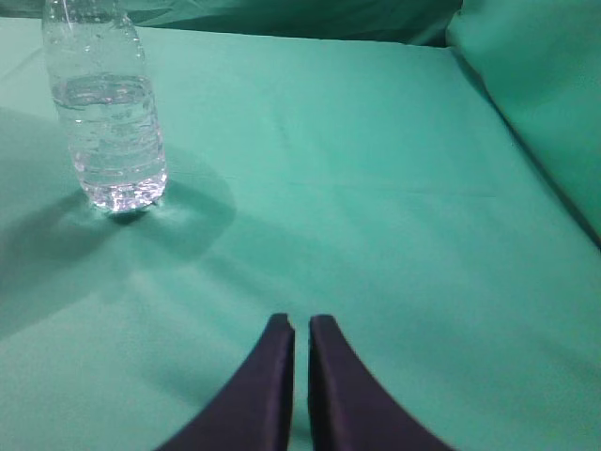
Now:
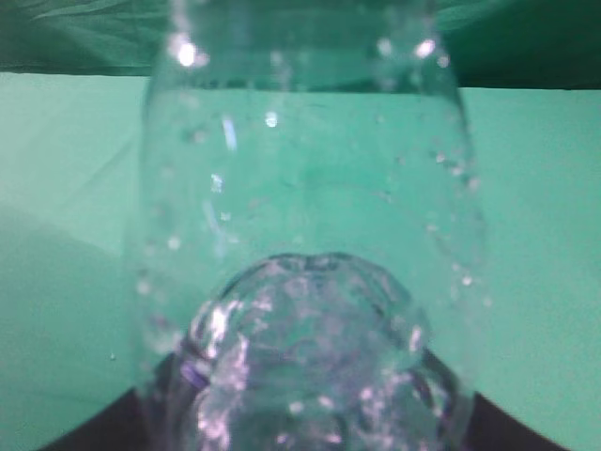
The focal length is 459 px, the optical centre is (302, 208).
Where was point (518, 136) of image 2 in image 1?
[276, 61]
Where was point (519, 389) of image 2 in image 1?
[219, 153]
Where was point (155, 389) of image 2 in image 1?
on the gripper
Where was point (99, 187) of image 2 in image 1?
[2, 79]
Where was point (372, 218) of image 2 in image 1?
[176, 97]
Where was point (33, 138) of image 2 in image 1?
out of view
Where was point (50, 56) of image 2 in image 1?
out of view
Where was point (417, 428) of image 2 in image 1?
on the gripper
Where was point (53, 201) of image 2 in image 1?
out of view
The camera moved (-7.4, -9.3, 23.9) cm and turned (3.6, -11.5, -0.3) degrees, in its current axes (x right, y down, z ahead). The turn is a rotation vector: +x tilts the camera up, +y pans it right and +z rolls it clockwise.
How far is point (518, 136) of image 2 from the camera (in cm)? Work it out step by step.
In image 1: (276, 61)
Lens distortion: small
With the camera's turn undone = (276, 61) rotated by (-3.6, 11.5, 0.3) degrees = (369, 91)
Shift in x = 369 - 518 = -149 px
Pixels from centre = 369 - 302 = 67 px
Depth = (focal length * move right - pixels from centre * move ahead) / shift = (459 * (-7.4) - 67 * 23.9) / (-149) = (-3396.6 - 1601.3) / (-149) = -4997.9 / (-149) = 33.5 cm
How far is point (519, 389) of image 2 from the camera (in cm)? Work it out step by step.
In image 1: (219, 153)
Lens distortion: small
With the camera's turn undone = (219, 153) rotated by (-3.6, 11.5, 0.3) degrees = (312, 183)
Shift in x = 312 - 519 = -207 px
Pixels from centre = 312 - 302 = 10 px
Depth = (focal length * move right - pixels from centre * move ahead) / shift = (459 * (-7.4) - 10 * 23.9) / (-207) = (-3396.6 - 239) / (-207) = -3635.6 / (-207) = 17.6 cm
